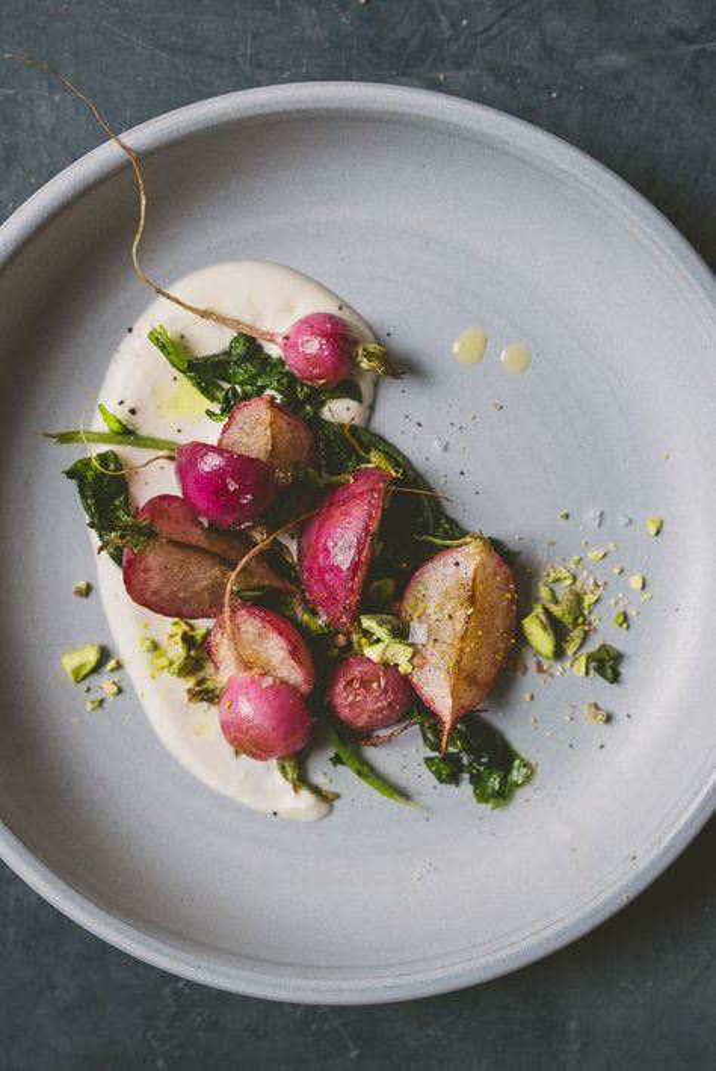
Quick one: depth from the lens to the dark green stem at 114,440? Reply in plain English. 40.7 centimetres or so.
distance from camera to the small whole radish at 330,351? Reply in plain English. Roughly 39.2 centimetres from the viewpoint.
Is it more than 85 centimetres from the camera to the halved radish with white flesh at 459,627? no
